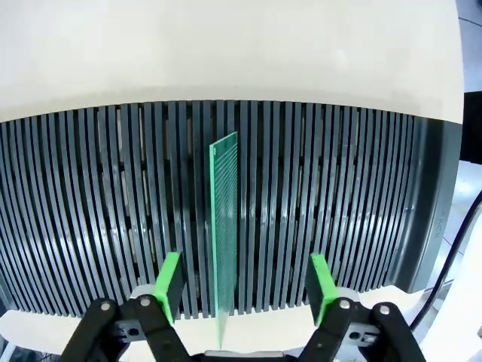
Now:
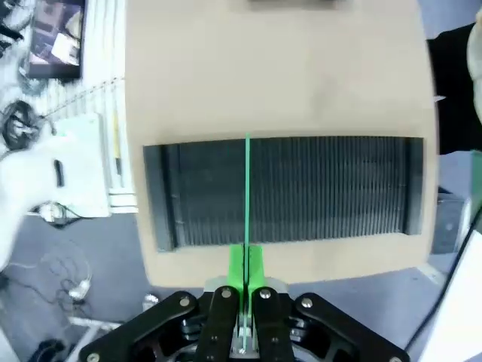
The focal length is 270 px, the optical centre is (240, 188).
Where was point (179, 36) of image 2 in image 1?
out of view
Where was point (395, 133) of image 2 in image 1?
[406, 109]
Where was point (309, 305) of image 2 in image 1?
on the gripper
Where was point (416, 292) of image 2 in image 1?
hidden
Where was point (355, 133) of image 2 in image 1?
[335, 99]
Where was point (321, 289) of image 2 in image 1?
hidden
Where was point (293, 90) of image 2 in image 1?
out of view
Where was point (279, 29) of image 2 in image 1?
out of view
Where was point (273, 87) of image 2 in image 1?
out of view
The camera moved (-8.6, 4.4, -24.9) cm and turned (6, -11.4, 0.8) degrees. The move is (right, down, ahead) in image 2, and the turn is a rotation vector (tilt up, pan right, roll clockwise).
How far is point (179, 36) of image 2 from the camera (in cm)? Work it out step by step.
In image 1: out of view, so can't triangulate
Depth ≈ 41.4 cm
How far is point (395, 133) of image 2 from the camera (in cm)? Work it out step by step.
In image 1: (406, 109)
Lens distortion: too large to triangulate
Depth ≈ 44.1 cm
